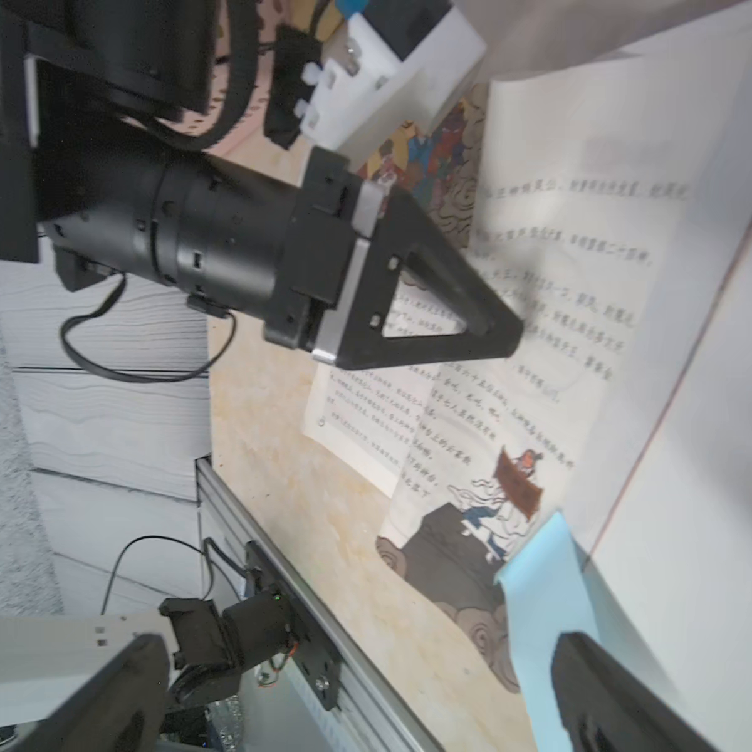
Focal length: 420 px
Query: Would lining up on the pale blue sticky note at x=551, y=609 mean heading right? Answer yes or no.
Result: Yes.
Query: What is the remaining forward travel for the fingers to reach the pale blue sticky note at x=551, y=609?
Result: 7.0 cm.
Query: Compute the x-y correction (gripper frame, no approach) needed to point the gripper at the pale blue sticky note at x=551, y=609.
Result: Right: 8.7 cm and down: 8.2 cm.
